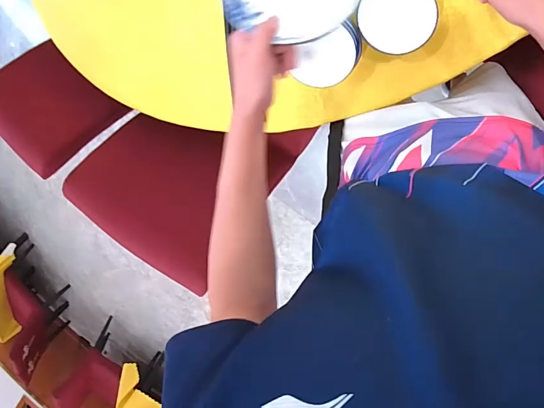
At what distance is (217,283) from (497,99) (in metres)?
0.495

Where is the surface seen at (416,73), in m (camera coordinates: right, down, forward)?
(0.231, -0.218, 0.595)

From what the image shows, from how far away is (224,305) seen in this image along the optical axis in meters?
0.439

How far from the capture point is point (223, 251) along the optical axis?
1.480ft

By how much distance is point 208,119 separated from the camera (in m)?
0.853

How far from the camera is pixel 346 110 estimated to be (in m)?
0.675

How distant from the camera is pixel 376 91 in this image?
2.081 feet

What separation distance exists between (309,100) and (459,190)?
420 mm

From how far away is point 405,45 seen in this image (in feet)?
1.625

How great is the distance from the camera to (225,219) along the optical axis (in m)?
0.456

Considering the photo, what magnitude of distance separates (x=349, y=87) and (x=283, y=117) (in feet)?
0.459

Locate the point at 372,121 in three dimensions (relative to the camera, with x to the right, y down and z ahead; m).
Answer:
(0.165, -0.137, 0.627)

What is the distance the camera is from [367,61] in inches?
23.98

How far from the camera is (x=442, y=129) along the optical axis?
1.532ft

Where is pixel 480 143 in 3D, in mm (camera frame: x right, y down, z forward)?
(243, -70, 413)
